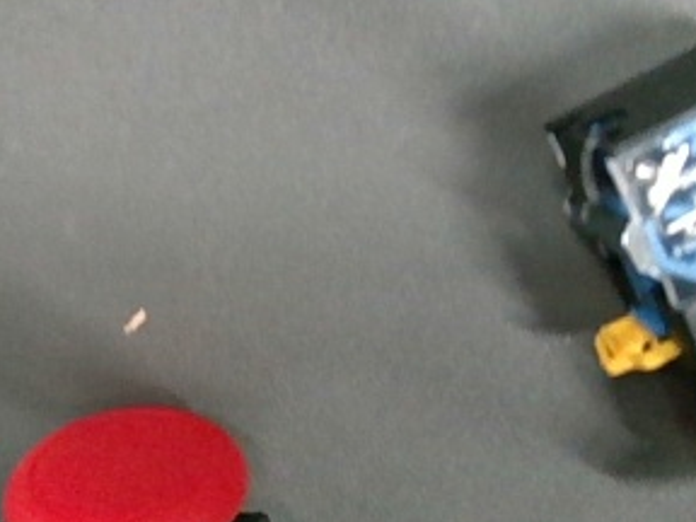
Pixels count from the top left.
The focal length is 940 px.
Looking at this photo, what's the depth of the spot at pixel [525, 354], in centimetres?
Approx. 16.7 centimetres

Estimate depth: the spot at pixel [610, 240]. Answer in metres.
Approx. 0.136 metres

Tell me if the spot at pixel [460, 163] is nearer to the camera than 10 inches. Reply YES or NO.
YES

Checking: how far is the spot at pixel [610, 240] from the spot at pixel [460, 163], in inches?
Approx. 1.1 inches

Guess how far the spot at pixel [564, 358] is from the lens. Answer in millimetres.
Approx. 168 millimetres

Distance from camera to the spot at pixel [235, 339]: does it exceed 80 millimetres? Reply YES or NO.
YES

